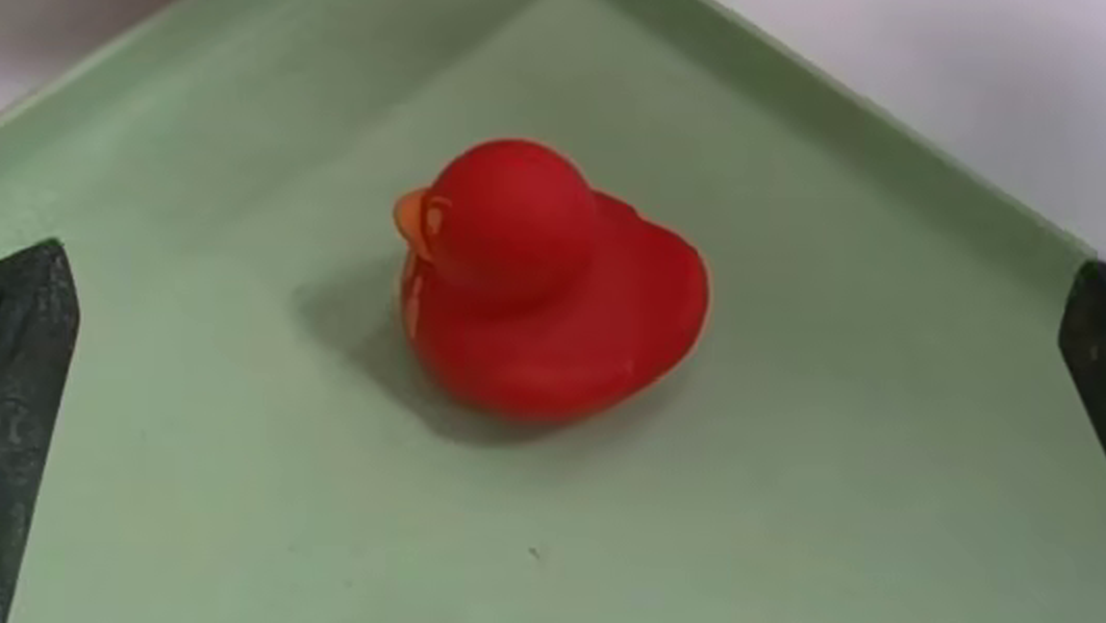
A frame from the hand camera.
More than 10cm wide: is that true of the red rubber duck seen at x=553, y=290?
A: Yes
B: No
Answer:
B
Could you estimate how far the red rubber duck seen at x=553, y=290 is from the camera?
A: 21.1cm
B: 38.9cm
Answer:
A
